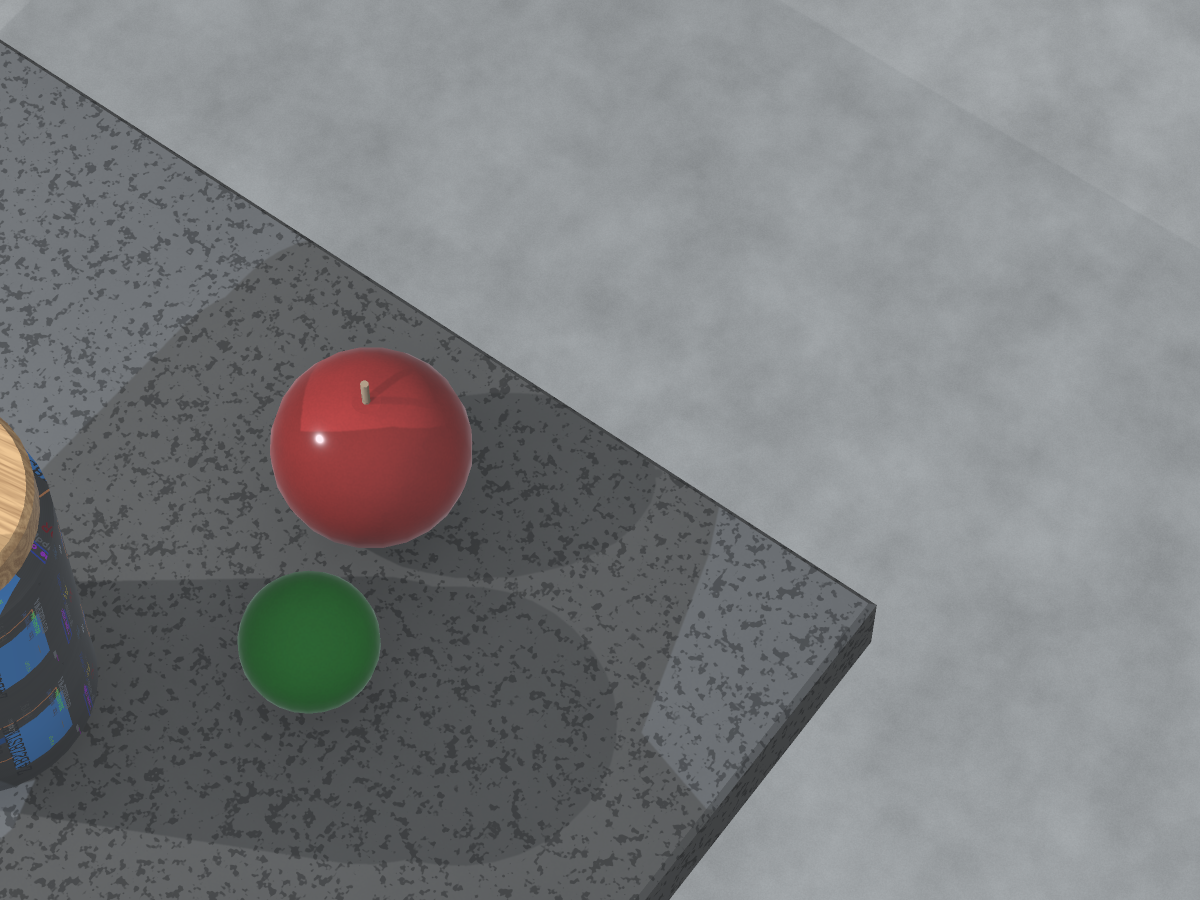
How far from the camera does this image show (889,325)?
78.24 inches

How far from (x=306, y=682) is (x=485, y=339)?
94.5cm

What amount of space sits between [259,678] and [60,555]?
82 mm

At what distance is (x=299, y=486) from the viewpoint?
1069 millimetres

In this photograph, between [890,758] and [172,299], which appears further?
[890,758]

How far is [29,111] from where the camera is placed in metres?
1.184

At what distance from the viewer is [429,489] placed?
1.068m

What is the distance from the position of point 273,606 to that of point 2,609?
0.331 feet

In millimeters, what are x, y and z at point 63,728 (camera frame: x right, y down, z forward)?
(-159, 83, 1052)

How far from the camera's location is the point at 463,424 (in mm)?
1080

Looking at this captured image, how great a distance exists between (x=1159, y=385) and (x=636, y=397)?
0.952 ft

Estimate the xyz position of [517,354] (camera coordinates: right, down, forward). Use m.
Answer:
(-0.046, -0.053, 1.978)

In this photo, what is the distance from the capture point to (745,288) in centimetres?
199.9

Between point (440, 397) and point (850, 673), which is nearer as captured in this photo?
point (440, 397)

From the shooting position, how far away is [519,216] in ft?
6.635

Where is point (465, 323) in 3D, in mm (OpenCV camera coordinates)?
(-75, -71, 1988)

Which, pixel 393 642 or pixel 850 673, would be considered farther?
pixel 850 673

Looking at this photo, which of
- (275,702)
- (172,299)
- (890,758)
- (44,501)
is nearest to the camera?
(44,501)

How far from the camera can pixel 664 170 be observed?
2.038 metres

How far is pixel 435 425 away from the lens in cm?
106.8

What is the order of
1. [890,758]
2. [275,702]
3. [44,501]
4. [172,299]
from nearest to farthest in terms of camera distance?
[44,501] < [275,702] < [172,299] < [890,758]

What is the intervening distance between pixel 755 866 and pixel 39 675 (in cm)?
86.1

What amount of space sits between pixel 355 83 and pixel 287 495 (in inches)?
40.04
